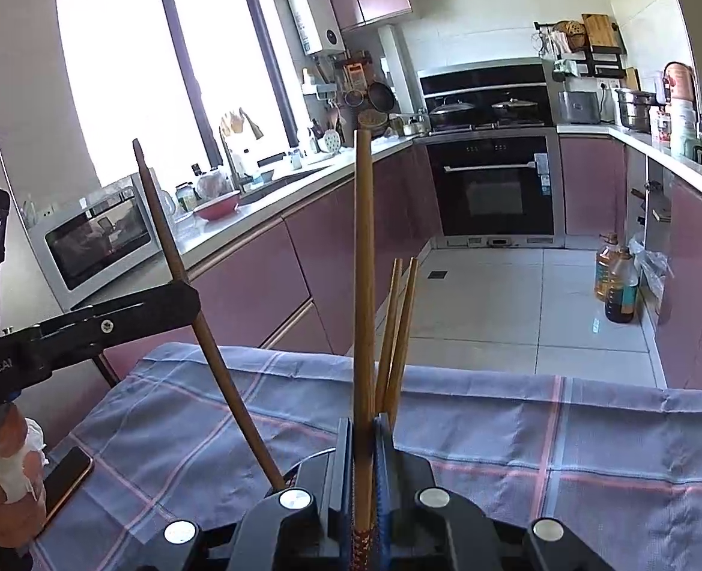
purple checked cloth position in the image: [628, 463]
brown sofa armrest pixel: no brown sofa armrest in view
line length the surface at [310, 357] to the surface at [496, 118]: 89.7 in
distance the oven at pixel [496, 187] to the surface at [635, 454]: 87.1 in
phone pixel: [66, 478]
